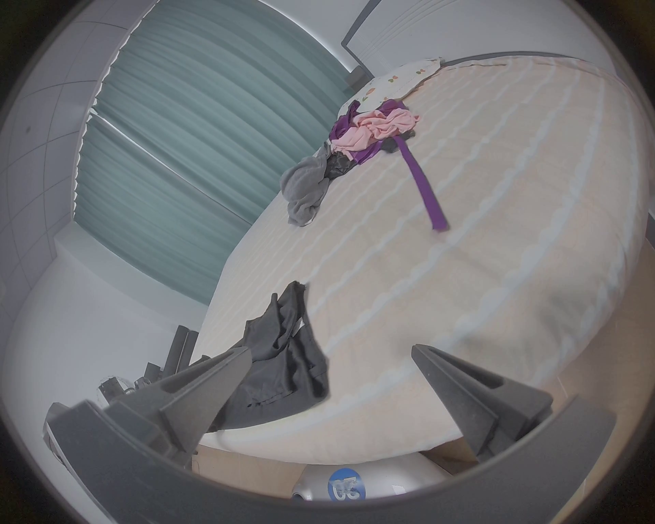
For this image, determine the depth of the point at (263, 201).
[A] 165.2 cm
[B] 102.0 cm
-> A
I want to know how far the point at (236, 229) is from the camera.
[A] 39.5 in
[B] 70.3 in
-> B
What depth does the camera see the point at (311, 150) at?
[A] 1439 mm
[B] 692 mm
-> A
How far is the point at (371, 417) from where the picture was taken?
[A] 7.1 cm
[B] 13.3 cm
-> B
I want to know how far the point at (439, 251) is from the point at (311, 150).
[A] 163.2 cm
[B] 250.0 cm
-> A
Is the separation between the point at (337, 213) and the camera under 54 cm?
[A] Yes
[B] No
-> A
